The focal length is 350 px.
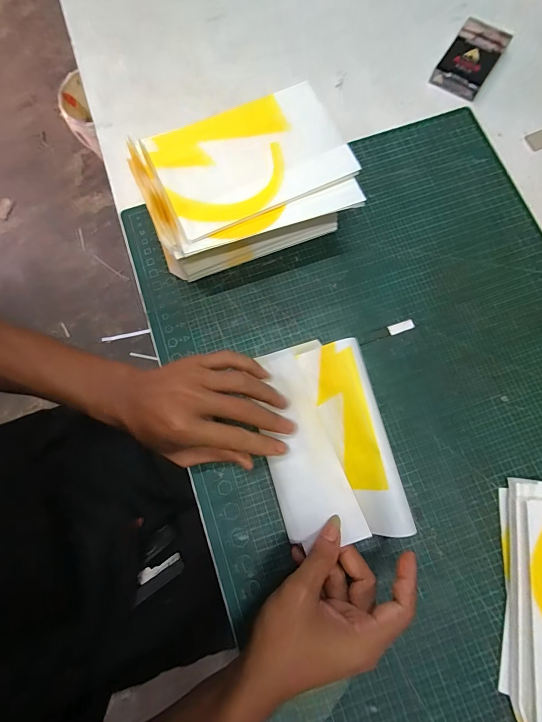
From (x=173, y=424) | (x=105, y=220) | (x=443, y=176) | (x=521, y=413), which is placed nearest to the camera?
(x=173, y=424)

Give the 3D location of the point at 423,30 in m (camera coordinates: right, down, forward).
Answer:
(0.203, -0.440, 0.466)

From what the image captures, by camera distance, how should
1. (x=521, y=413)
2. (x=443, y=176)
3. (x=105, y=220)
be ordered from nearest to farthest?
1. (x=521, y=413)
2. (x=443, y=176)
3. (x=105, y=220)

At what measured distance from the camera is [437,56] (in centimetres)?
45.6

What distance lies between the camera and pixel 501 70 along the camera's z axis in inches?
17.56

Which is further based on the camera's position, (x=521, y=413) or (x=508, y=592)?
(x=521, y=413)

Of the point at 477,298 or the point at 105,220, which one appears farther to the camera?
the point at 105,220

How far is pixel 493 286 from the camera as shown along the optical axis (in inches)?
15.35

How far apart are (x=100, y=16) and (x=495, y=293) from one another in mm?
680

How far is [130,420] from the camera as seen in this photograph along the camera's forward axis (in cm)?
30.6

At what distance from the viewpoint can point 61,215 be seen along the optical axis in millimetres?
1262

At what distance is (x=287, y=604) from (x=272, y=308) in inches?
10.75

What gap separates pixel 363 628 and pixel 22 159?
1823 millimetres

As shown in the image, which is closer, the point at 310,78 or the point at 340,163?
the point at 340,163

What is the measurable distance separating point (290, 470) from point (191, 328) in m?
0.185

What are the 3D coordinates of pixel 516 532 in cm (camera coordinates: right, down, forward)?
(22.3, 15.6, 31.9)

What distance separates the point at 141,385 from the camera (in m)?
0.310

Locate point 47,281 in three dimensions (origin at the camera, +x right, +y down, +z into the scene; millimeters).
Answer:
(-781, -278, 1225)

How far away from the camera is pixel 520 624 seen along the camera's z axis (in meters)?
0.300

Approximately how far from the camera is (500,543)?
332 millimetres

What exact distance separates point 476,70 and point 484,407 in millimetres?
421

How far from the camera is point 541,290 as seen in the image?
38.7 centimetres

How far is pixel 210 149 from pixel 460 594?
48.3cm
